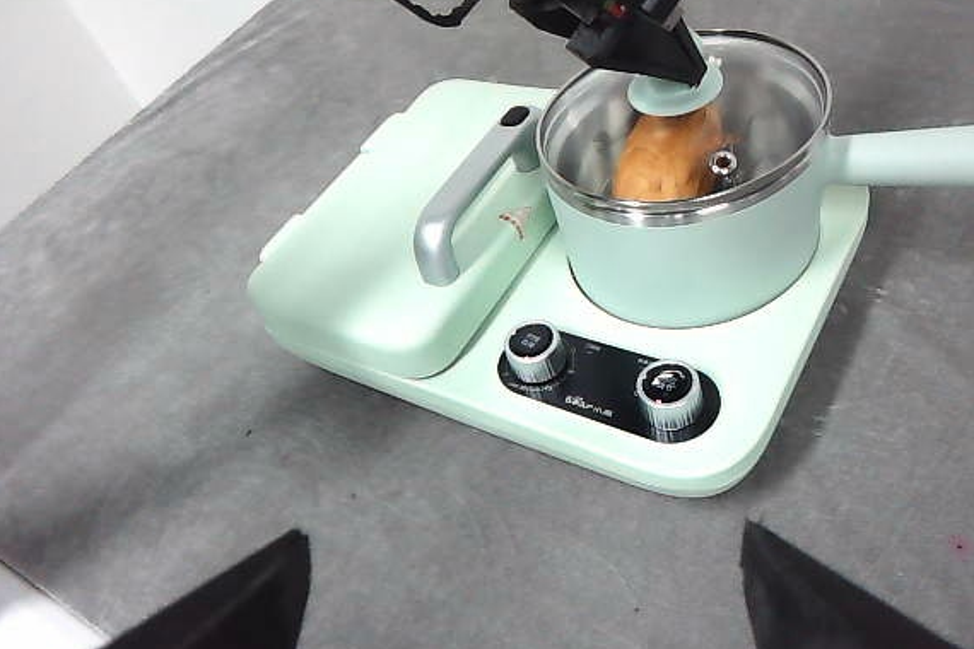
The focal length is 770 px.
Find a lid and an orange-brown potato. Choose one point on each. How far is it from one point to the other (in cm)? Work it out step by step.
Lid: pixel (771, 105), depth ≈ 43.9 cm
Orange-brown potato: pixel (665, 157), depth ≈ 41.4 cm
Gap across the image ≈ 7.4 cm
Depth gap = 43.9 - 41.4 = 2.5 cm
Total distance = √(gap across the image² + depth gap²) = √(7.4² + 2.5²) = 7.8 cm
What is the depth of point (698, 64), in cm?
39.0
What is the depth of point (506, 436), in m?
0.458
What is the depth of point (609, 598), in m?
0.413
